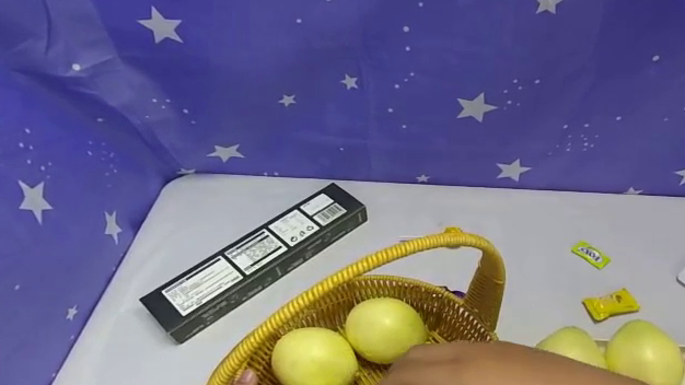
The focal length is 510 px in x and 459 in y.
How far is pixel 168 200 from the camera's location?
770 millimetres

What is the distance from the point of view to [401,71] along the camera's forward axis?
1.965ft

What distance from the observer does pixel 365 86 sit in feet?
2.07

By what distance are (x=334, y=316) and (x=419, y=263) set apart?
158mm

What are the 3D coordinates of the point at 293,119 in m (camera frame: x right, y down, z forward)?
(-0.058, -0.101, 0.684)

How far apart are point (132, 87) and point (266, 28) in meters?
0.19

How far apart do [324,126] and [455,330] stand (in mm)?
332

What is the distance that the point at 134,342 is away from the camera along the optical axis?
58.6 centimetres

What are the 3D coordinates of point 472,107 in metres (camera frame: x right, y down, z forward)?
(0.152, -0.110, 0.598)

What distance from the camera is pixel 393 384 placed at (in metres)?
0.32

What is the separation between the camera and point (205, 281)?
1.993 ft

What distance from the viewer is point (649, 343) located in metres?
0.45

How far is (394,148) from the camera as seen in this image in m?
0.69

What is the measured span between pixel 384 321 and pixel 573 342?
0.19m

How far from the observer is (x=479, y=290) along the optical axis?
44.0 cm

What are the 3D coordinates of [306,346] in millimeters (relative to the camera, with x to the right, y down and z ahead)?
(-34, 163, 486)
